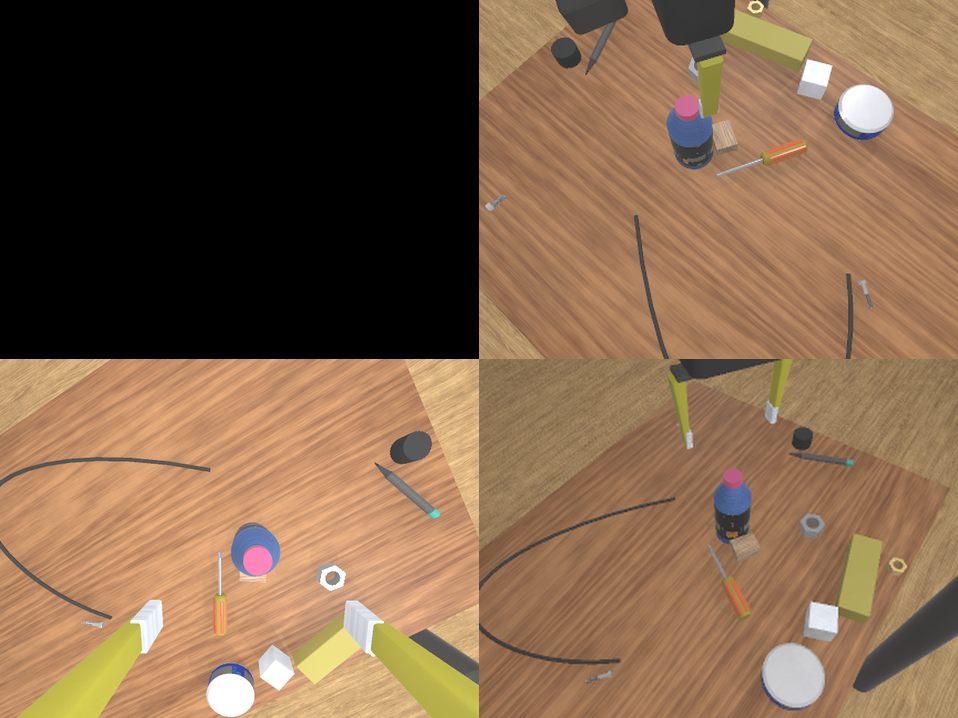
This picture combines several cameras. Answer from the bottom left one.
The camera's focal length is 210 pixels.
As viewed from the wrist camera, by how much is the bottle above or below the gripper's line (inches)?

Up by 0.6 inches

Give me the side offset to the screwdriver, measured from the fingertips. I need it in inches.

Left by 1.5 inches

Which way and how far, horizontally and vertically, to line the fingers up with the cube at pixel 275,667 (inches)?

Right by 2.1 inches / down by 7.9 inches

gripper cam: up or down to line up with the can?

Down

